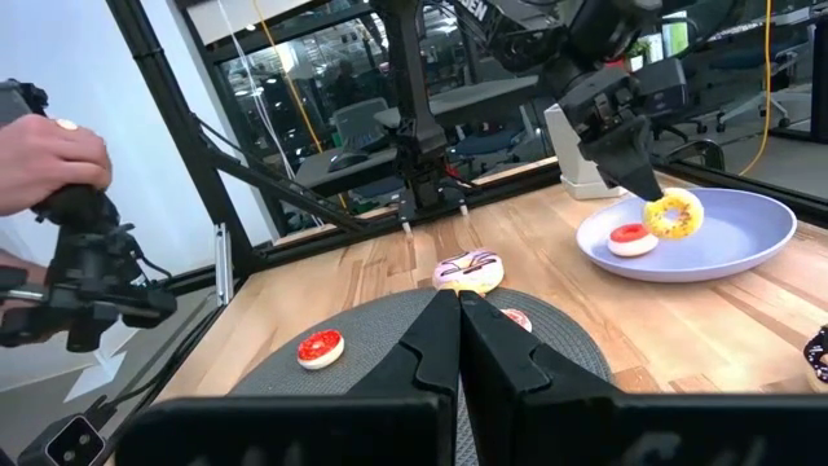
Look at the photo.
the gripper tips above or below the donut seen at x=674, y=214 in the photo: Below.
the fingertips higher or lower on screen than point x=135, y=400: Higher.
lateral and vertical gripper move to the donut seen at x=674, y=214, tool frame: 22 centimeters to the right / 6 centimeters down.
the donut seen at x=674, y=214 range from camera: 39 centimeters.
